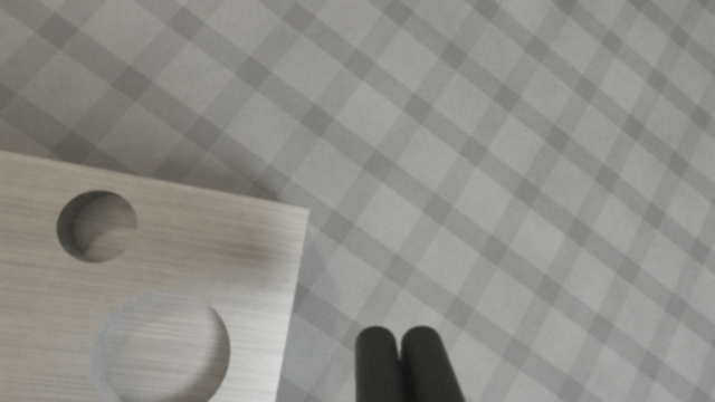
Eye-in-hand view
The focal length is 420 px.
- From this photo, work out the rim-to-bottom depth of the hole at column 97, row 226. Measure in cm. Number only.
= 1.3
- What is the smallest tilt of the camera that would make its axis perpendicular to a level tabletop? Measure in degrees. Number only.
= 15
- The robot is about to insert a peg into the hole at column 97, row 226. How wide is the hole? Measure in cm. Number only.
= 2.4
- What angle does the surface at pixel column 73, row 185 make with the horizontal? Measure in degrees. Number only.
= 0
